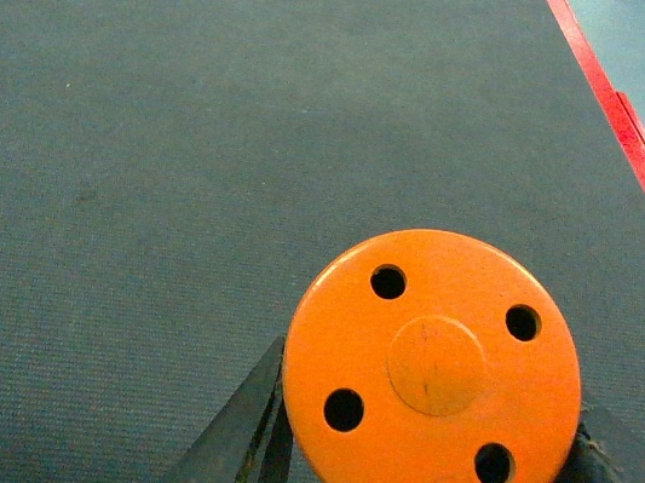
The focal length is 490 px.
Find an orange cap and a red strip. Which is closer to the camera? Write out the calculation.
Orange cap: at (431, 366), depth ≈ 7.0 cm
Red strip: at (637, 153), depth ≈ 42.0 cm
Compare the depths: 7.0 < 42.0
Closer: orange cap
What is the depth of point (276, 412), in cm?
6.9
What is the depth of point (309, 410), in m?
0.069
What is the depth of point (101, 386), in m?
0.220
